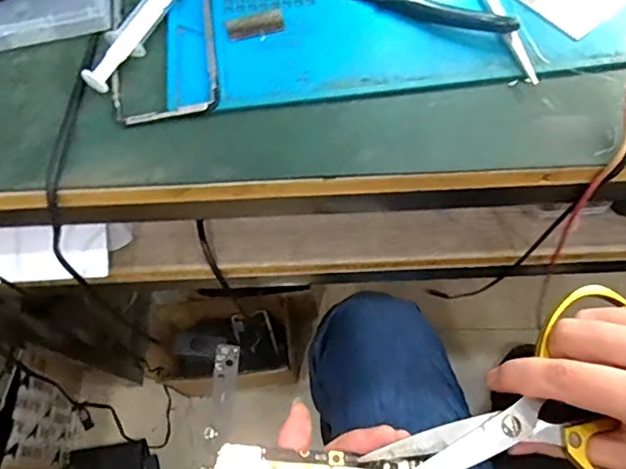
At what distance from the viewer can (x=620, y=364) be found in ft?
0.837

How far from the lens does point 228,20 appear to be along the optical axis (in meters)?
0.369

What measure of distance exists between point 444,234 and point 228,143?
214mm

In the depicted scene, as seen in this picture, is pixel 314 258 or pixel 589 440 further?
pixel 314 258

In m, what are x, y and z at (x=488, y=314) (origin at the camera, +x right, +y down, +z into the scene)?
(0.338, 0.154, 1.033)

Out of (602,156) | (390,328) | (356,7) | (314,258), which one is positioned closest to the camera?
(602,156)

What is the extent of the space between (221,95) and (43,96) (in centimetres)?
11.9

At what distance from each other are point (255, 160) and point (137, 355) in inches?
28.09

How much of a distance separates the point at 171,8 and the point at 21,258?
222 millimetres

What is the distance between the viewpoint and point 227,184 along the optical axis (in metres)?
0.322

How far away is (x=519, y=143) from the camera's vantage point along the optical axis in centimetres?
32.6

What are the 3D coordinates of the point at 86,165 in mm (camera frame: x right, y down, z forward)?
(-137, -42, 329)

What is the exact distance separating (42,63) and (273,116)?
0.536 feet

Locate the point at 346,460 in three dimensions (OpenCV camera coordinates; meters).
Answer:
(0.016, 0.106, 0.252)

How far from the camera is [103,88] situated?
1.128 ft

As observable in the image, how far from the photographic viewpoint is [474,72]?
1.123ft

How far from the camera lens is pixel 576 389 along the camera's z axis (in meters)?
0.254

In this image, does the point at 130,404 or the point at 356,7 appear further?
the point at 130,404

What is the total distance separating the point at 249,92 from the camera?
1.123ft

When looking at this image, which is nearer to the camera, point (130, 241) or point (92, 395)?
point (130, 241)

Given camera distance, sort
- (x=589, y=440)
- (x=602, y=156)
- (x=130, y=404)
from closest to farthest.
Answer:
(x=589, y=440)
(x=602, y=156)
(x=130, y=404)

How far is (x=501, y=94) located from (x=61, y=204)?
0.278 meters

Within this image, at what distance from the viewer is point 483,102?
33.6 centimetres
